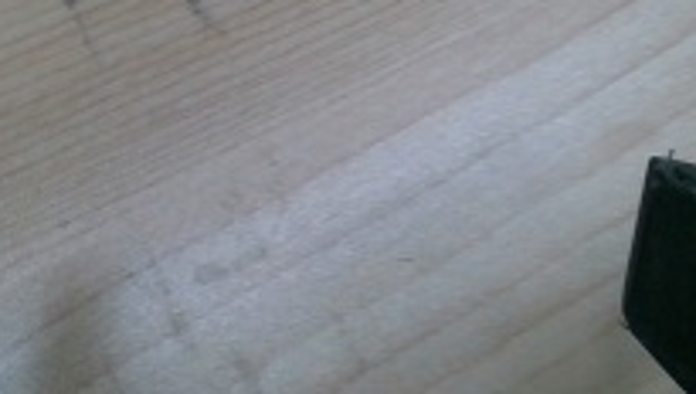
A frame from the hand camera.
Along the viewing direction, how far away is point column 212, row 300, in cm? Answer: 11.8 cm.
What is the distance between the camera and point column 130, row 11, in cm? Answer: 13.2 cm.
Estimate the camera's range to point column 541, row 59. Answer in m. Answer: 0.136 m.
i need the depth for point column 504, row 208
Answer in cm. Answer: 12.7 cm.
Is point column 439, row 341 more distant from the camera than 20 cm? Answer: Nope.
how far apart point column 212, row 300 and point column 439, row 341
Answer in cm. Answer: 3.6 cm.
